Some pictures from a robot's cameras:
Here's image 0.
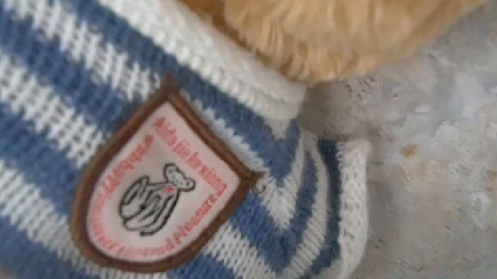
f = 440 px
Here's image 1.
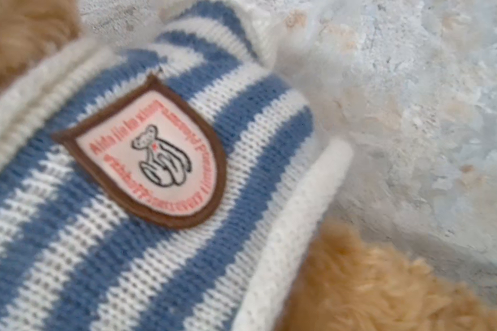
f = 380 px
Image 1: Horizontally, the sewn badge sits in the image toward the left.
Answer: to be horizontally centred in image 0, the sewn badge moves right.
